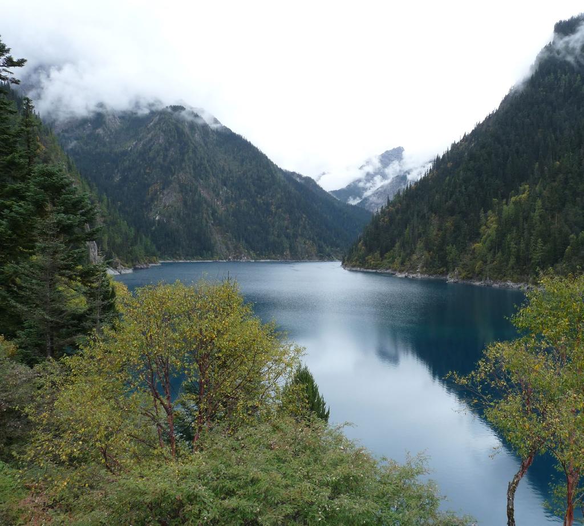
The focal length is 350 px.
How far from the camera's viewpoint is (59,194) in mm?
29500

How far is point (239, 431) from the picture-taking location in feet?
52.8

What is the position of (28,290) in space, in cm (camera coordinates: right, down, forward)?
(-1890, 194, 2514)

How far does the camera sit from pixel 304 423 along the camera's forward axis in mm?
16938

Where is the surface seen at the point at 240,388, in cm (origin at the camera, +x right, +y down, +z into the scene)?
(-306, 753, 2102)

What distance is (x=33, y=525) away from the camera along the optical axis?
1223 cm

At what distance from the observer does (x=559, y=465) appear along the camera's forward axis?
2680cm

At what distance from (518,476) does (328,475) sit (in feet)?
40.7

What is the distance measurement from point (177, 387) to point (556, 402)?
3578 cm

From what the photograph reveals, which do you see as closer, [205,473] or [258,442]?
[205,473]

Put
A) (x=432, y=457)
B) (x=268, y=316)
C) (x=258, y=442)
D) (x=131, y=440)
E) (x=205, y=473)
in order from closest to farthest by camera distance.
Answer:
(x=205, y=473), (x=258, y=442), (x=131, y=440), (x=432, y=457), (x=268, y=316)

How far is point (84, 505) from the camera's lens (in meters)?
13.3

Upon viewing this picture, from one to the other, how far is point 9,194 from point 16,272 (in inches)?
261

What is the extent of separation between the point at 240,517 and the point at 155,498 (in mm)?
2617

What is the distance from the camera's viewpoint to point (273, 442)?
14945 millimetres

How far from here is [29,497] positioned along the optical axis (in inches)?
559

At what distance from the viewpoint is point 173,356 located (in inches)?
749

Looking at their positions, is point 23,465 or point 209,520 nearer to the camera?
point 209,520

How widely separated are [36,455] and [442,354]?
181ft

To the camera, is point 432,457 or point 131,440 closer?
point 131,440

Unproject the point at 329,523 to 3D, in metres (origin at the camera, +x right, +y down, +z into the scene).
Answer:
(1.16, 7.98, 10.75)

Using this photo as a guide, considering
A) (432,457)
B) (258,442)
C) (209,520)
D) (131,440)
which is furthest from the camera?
(432,457)

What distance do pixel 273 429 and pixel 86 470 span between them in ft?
26.7
